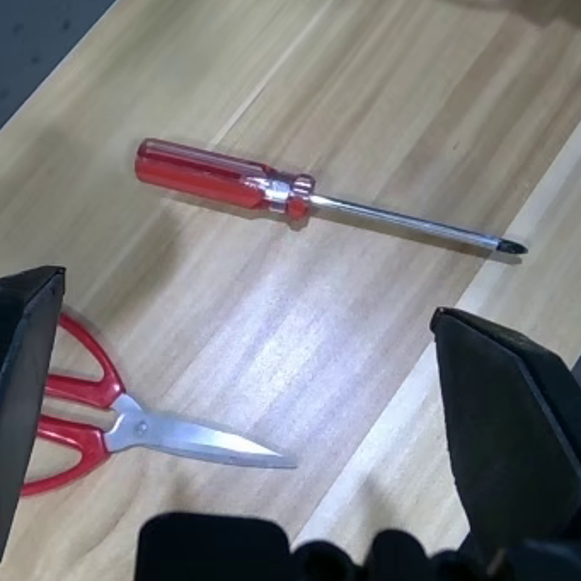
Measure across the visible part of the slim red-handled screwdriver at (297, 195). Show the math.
Physical size ≈ 18.0 cm
Endpoints: (137, 159), (525, 248)
Apparent size = √((525 − 137)² + (248 − 159)²) = 398 px
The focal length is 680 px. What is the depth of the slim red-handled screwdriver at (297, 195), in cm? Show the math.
Depth = focal length × physical size ÷ apparent size = 680 × 18.0 ÷ 398 = 30.8 cm
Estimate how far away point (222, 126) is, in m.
0.345
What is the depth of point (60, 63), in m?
0.373
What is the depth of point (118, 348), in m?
0.320
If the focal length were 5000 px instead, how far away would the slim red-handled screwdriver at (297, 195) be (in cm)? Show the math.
Depth = focal length × physical size ÷ apparent size = 5000 × 18.0 ÷ 398 = 226.1 cm
